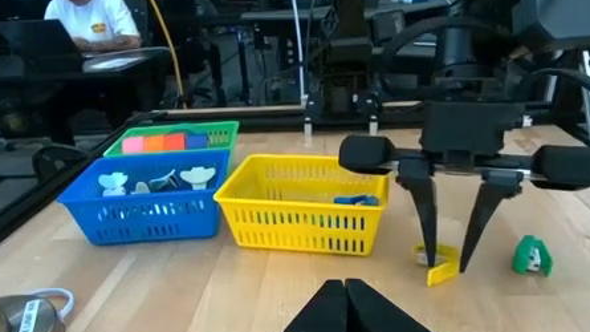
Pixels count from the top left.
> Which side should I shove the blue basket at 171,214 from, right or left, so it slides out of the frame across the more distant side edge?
left
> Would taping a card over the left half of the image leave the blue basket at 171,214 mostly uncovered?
no
